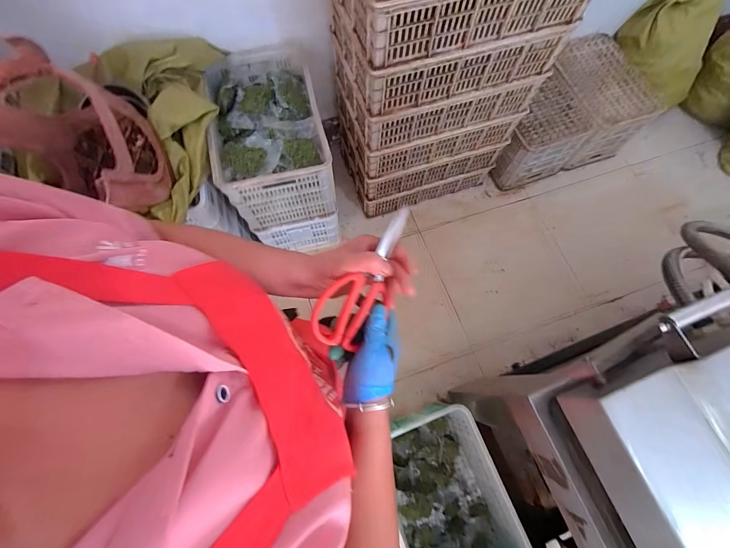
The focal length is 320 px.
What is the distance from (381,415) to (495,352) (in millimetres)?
1185

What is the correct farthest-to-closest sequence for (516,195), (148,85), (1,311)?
1. (516,195)
2. (148,85)
3. (1,311)

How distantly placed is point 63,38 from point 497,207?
1881 millimetres

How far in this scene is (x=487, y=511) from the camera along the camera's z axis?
3.765 feet

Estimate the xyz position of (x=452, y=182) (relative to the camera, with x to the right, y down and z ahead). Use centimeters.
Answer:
(42.5, -44.2, 153.1)

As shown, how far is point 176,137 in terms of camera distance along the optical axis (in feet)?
3.138

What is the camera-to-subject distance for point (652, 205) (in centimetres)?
169.0

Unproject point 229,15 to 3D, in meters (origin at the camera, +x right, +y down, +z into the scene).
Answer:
(-0.519, -0.987, 1.207)

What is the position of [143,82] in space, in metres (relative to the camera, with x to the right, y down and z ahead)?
(-0.696, -0.600, 0.995)

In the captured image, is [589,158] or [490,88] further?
[589,158]

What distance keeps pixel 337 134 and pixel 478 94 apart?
800 millimetres

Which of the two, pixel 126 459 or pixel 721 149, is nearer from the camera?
pixel 126 459

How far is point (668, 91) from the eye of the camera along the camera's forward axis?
5.534 ft

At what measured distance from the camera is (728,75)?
5.346ft

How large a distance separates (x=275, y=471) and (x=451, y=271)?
142.3cm

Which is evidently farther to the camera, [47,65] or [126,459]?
[47,65]

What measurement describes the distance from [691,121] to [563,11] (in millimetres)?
1726

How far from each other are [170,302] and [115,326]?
0.196 feet

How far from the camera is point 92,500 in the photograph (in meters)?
0.143

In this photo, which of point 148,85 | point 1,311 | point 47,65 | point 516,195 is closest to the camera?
point 1,311

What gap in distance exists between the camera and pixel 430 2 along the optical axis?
27.90 inches

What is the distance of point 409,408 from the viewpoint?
129.4 centimetres

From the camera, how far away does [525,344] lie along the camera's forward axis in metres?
1.383
